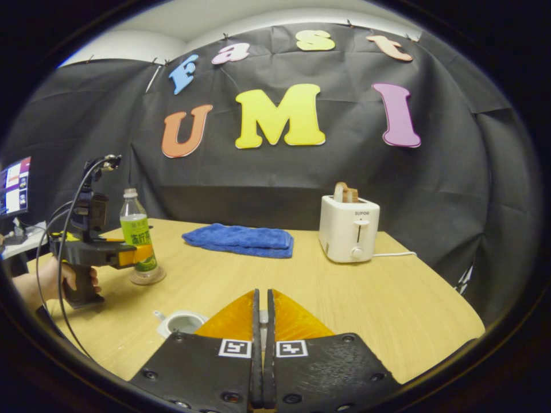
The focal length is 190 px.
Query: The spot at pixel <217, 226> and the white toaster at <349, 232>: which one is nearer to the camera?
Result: The white toaster at <349, 232> is the nearer one.
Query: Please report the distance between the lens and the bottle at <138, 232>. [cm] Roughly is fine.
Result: I'd say 28 centimetres.
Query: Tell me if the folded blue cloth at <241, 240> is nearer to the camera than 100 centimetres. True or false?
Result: True.
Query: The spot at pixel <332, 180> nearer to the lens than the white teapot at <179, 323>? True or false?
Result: False.
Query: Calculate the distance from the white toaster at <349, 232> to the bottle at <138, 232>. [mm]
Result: approx 454 millimetres
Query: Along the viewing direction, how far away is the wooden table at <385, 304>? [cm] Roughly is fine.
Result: 24 centimetres, roughly.
